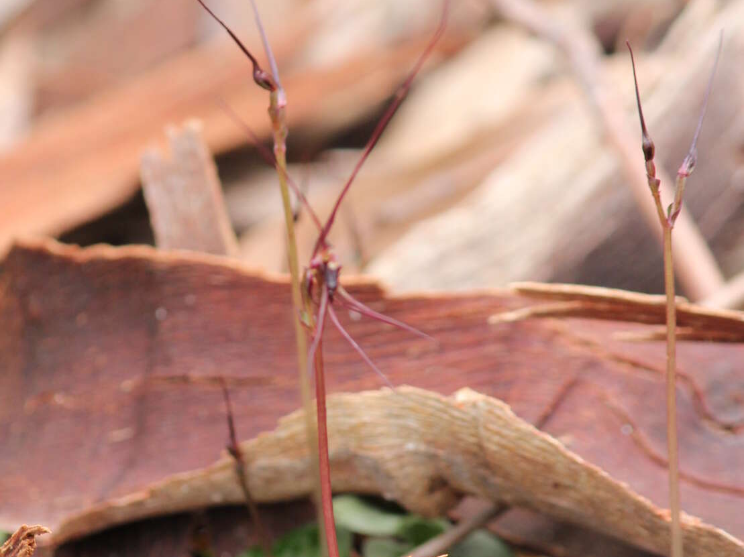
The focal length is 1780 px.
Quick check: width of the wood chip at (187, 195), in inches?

0.6 in

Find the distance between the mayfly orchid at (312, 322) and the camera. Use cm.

24.8 cm

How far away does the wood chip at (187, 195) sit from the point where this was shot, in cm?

36.2 cm

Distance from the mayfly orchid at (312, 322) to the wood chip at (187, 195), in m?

0.120 m

